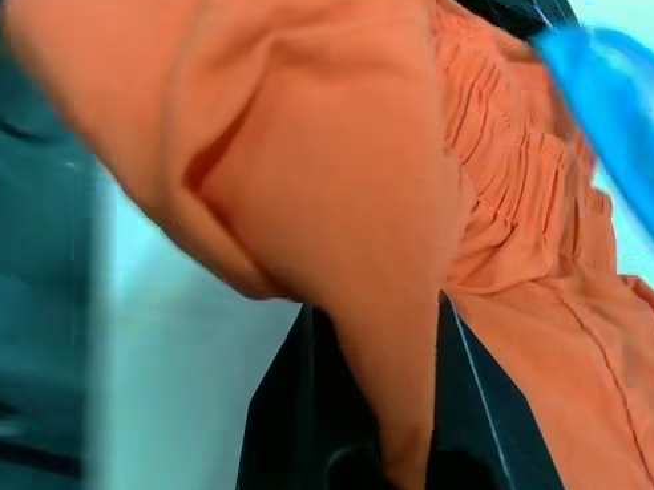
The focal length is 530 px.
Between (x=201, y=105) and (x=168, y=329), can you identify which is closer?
(x=201, y=105)

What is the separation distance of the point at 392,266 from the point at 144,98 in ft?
0.132

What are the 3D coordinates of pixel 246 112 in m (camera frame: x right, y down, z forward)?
(-0.011, -0.018, 0.070)

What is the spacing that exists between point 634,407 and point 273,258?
0.093m

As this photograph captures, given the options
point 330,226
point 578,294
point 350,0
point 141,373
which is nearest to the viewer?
point 330,226

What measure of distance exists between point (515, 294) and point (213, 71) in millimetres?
87

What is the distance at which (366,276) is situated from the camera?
2.43 inches

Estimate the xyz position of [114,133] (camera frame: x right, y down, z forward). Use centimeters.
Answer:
(-2.8, -1.5, 7.0)

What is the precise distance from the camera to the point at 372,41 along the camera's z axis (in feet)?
0.242

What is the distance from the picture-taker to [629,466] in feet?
0.340

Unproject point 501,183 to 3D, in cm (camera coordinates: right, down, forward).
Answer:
(4.5, -1.6, 13.7)

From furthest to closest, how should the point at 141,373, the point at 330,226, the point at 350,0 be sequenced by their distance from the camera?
1. the point at 141,373
2. the point at 350,0
3. the point at 330,226

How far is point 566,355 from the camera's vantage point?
113mm

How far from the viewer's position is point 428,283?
0.064m

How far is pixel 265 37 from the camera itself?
0.249 ft

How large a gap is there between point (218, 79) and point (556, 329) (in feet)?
0.297

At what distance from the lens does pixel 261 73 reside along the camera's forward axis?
0.234 feet

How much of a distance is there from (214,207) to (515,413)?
0.045m

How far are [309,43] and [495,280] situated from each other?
74mm

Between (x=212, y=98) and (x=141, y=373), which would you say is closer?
(x=212, y=98)

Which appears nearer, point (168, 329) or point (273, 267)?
point (273, 267)

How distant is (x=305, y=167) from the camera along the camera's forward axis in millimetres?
64

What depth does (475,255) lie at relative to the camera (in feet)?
0.412
